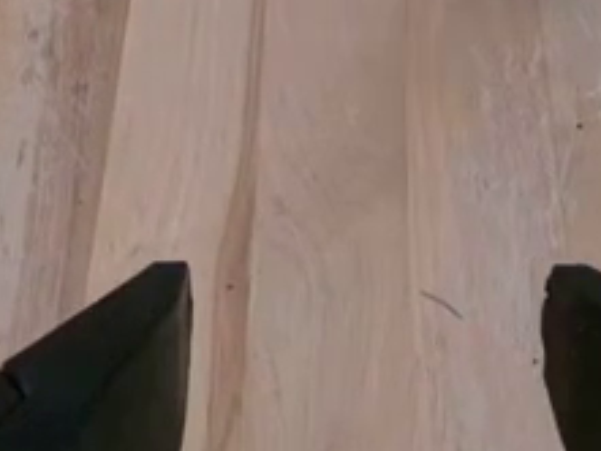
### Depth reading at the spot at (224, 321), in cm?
About 25.5 centimetres.

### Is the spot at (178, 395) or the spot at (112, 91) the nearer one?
The spot at (178, 395).

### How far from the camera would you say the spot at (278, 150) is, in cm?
About 27.7 centimetres.

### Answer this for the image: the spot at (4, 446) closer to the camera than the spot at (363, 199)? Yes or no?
Yes.

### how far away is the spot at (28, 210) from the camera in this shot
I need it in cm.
About 26.9 centimetres.

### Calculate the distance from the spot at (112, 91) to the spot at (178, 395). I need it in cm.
About 20.4 centimetres.

